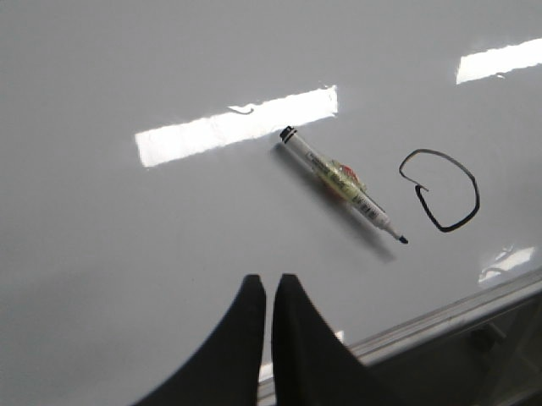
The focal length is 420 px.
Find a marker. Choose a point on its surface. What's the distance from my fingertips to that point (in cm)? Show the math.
Where the fingertips would meet: pixel (270, 304), depth ~ 11.6 cm
Marker: pixel (335, 175), depth ~ 34.1 cm
Ahead = object depth - fingertip depth = 34.1 - 11.6 = 22.5 cm
Right of the fingertips ~ 5.3 cm
Down from the fingertips ~ -4.2 cm
Total distance = sqrt(ahead**2 + right**2 + down**2) = sqrt(22.5**2 + 5.3**2 + (-4.2)**2) = 23.5 cm
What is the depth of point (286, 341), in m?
0.09
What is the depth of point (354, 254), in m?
0.35
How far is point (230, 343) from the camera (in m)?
0.08
